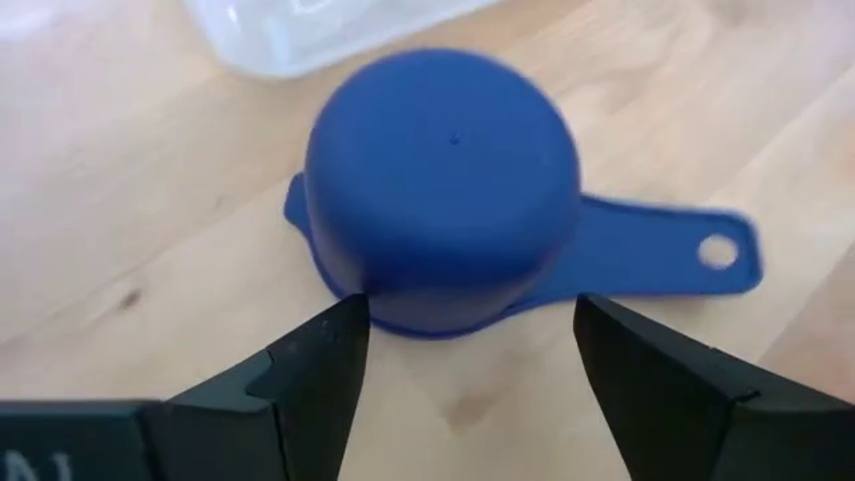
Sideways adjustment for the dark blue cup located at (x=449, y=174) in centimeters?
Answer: Left 0.6 centimetres
